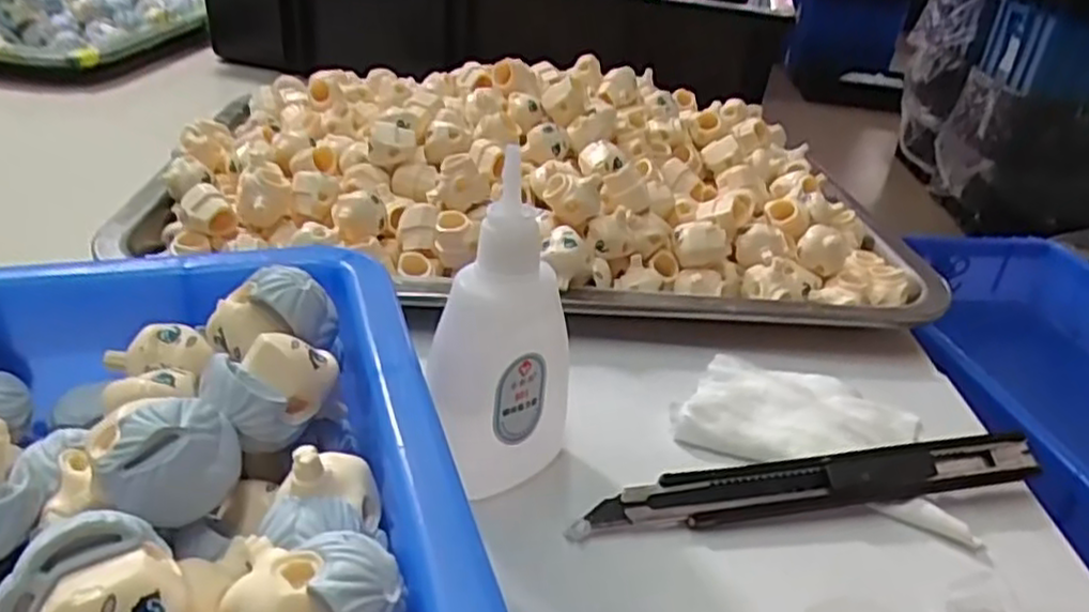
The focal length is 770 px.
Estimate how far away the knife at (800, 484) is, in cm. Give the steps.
Edge pixels: (571, 524), (1039, 466)
True size parallel to the image plane ≈ 14.1 cm
Size in the image = sqrt((1039 - 571)^2 + (524 - 466)^2) = 472 px
Distance from the camera = focal length * true size / size in the image = 770 * 14.1 / 472 = 23.0 cm
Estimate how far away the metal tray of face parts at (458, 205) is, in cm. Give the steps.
Edge pixels: (162, 236), (951, 285)
True size parallel to the image plane ≈ 38.5 cm
Size in the image = sqrt((951 - 162)^2 + (285 - 236)^2) = 791 px
Distance from the camera = focal length * true size / size in the image = 770 * 38.5 / 791 = 37.5 cm
